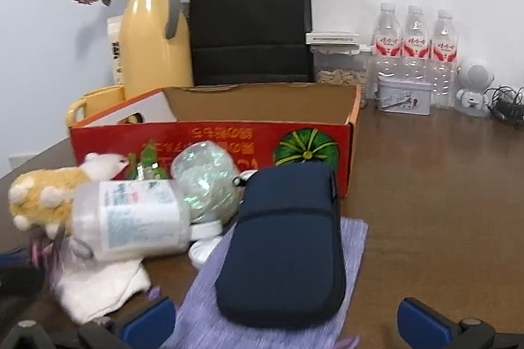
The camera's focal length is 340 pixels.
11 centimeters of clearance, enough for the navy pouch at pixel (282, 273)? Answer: yep
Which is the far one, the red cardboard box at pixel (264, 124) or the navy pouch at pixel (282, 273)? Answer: the red cardboard box
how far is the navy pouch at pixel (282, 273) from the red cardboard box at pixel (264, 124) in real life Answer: 0.155 meters
